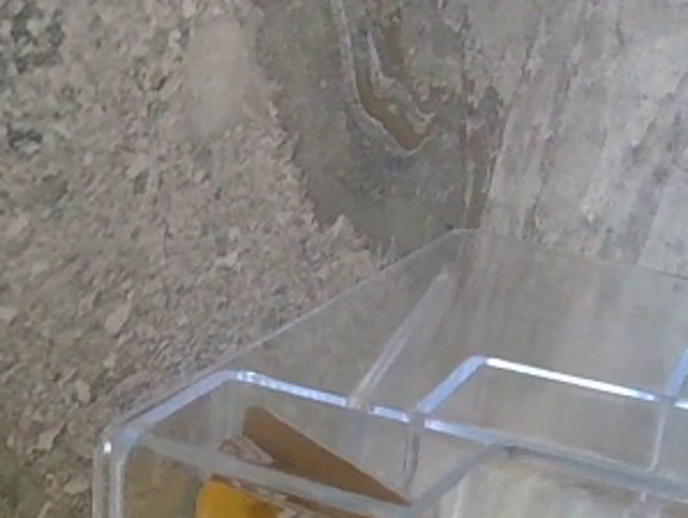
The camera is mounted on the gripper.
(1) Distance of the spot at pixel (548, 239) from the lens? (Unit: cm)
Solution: About 24.3 cm.
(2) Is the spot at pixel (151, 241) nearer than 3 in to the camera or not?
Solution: No.
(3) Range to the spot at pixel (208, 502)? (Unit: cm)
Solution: About 10.2 cm.
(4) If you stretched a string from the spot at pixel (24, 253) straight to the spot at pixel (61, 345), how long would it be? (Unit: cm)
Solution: About 1.1 cm.
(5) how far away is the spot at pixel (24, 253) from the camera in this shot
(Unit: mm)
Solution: About 74 mm.
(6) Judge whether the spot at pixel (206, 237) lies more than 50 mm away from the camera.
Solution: Yes.
